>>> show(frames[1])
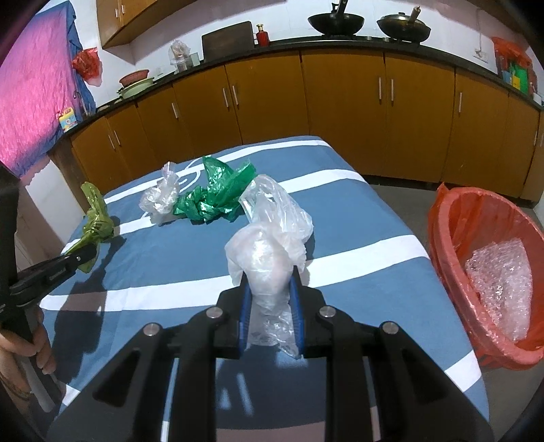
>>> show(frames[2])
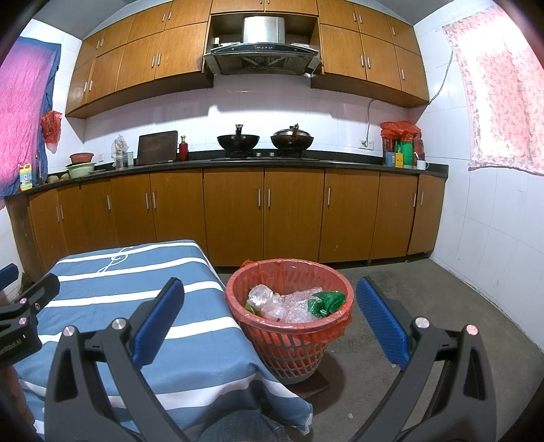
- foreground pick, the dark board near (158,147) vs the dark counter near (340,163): the dark counter
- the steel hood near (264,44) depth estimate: 42.5 in
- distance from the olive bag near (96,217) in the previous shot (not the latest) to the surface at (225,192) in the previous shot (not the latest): 7.3 in
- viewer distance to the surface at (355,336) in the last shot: 32.8 in
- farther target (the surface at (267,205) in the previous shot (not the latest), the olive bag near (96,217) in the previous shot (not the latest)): the olive bag near (96,217) in the previous shot (not the latest)
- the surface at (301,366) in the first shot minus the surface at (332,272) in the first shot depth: -2.0 in
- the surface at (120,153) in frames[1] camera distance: 41.4 in
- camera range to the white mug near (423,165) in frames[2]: 54.9 in
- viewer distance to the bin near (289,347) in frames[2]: 13.4 in
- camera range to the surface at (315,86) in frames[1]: 31.2 in
